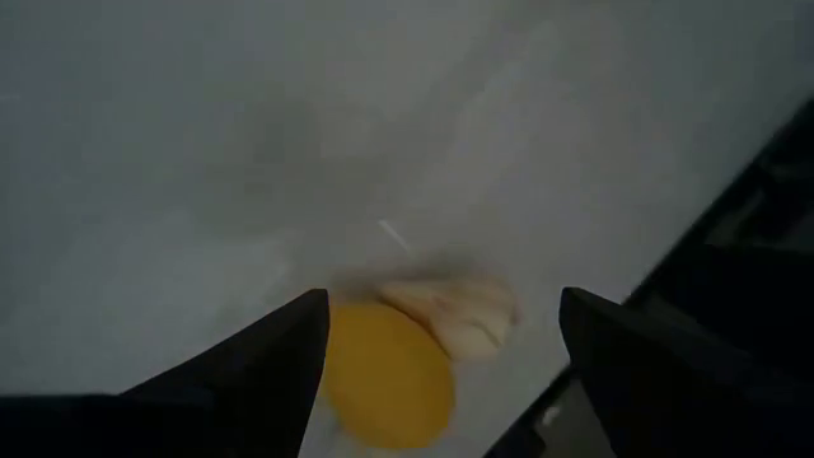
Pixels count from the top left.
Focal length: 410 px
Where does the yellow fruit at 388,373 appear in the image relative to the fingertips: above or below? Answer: below
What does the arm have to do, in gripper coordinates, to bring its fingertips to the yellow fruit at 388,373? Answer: 2.0 cm to the left / 6.5 cm down / 5.3 cm forward
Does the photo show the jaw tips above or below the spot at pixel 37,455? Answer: above
